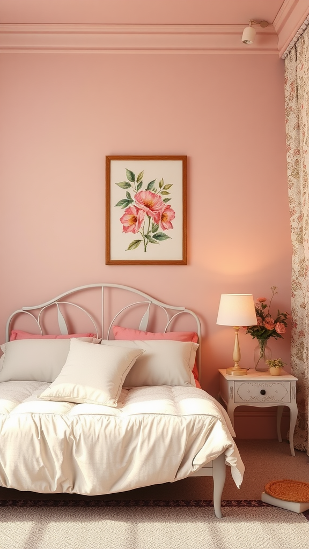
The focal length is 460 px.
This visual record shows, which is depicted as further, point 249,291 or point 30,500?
point 249,291

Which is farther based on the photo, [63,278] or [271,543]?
[63,278]

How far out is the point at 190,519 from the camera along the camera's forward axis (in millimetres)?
2311

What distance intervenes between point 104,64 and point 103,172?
860mm

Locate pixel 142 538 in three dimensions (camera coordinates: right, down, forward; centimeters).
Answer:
(-6, 122, 214)

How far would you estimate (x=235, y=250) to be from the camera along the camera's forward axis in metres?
3.66

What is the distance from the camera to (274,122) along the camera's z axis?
3680 mm

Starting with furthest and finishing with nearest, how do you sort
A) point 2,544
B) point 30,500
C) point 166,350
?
point 166,350 > point 30,500 > point 2,544

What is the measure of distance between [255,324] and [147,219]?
1157 millimetres

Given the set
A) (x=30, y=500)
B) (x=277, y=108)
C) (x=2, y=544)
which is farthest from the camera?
(x=277, y=108)

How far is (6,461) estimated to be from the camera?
2.24 metres

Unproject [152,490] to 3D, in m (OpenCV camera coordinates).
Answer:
(-0.01, 1.24, 2.65)

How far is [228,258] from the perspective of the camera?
3660mm

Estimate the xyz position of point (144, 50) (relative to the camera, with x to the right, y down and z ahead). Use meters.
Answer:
(-0.08, -1.77, 3.64)

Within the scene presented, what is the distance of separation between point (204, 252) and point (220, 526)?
1988 mm

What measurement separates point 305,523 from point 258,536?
28cm

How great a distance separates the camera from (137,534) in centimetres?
217

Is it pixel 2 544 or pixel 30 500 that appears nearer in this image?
pixel 2 544

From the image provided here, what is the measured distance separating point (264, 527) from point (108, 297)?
1956mm

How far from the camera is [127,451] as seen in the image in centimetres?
228

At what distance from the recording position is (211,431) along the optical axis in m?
2.31

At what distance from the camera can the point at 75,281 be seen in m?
3.64

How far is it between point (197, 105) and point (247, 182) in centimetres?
73
